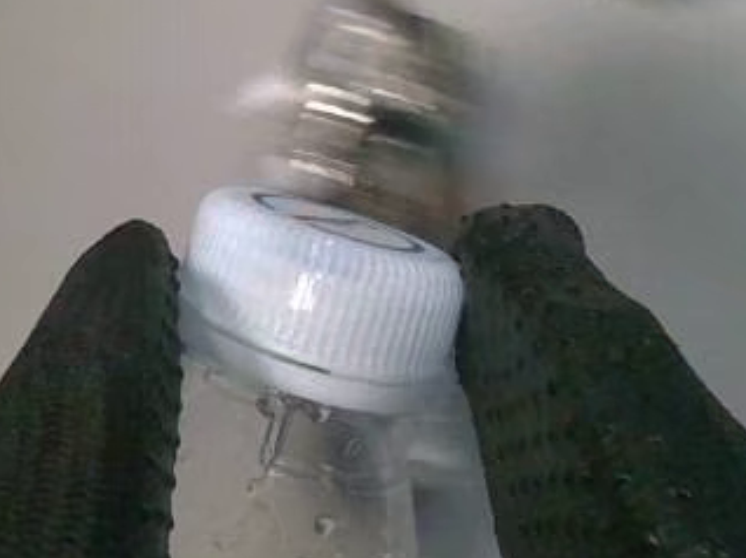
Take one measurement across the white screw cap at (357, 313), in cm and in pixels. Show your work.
Real size ≈ 2.8 cm
Edges: (183, 265), (454, 340)
Apparent size = √((454 − 183)² + (340 − 265)²) = 281 px
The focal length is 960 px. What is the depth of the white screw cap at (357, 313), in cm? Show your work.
Depth = focal length × real size / apparent size = 960 × 2.8 / 281 = 9.6 cm
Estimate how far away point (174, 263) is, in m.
0.099
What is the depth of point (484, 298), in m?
0.088
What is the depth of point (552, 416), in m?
0.072
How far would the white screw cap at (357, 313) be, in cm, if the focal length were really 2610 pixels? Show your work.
Depth = focal length × real size / apparent size = 2610 × 2.8 / 281 = 26.0 cm
